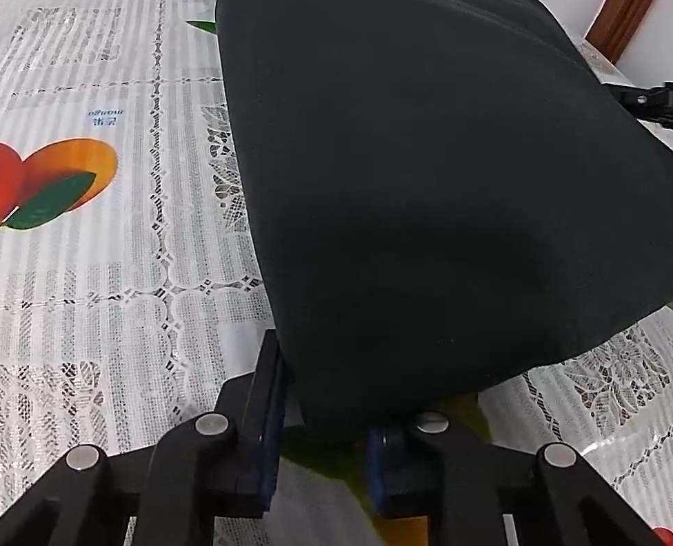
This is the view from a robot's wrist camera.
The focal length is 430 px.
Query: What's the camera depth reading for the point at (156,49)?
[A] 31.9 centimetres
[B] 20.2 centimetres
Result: B
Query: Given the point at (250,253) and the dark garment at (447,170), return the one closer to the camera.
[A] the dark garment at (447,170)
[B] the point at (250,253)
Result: A
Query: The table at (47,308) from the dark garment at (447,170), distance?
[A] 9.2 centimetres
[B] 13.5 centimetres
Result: B
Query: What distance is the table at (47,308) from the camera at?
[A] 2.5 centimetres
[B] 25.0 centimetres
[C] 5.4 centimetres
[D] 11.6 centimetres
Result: D
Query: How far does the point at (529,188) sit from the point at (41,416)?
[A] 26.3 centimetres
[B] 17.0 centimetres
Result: B
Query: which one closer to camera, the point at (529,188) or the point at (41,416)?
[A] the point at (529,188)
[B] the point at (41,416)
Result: B
